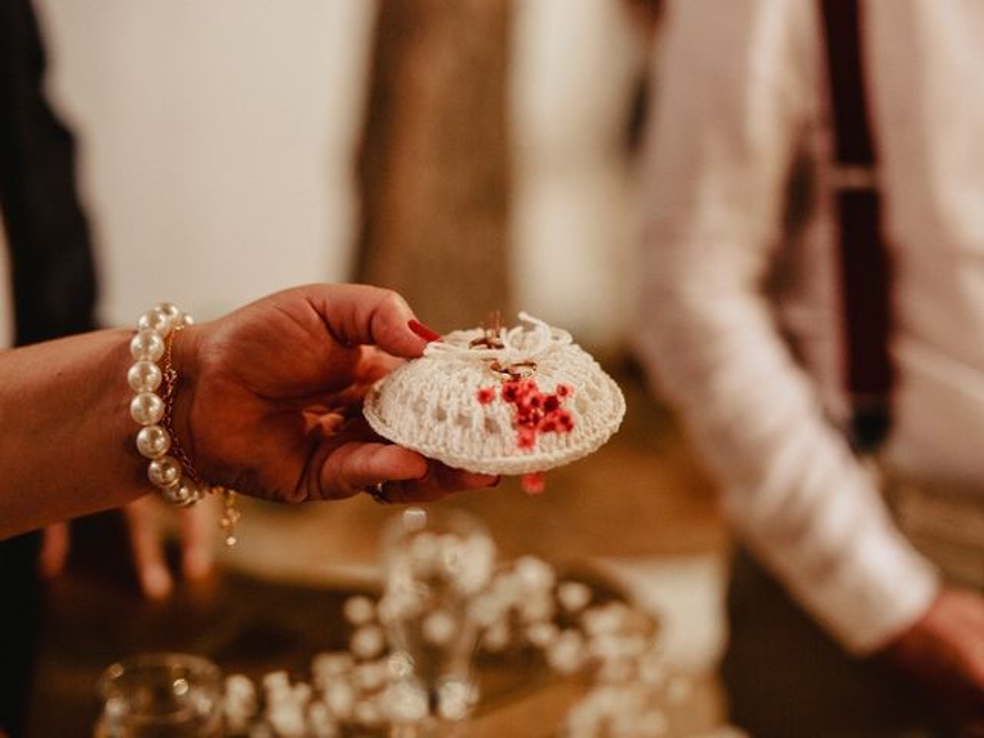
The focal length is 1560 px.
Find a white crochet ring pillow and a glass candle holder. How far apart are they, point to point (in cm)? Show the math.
White crochet ring pillow: at (498, 402), depth ≈ 62.3 cm
Glass candle holder: at (435, 601), depth ≈ 78.6 cm
Offset in the image plane ≈ 10.8 cm
Depth offset = 78.6 - 62.3 = 16.3 cm
Straight-line distance = sqrt(offset in the image plane^2 + depth offset^2) = sqrt(10.8^2 + 16.3^2) = 19.6 cm
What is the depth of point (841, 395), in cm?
93.6
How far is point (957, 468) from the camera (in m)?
0.898
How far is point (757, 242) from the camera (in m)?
0.942
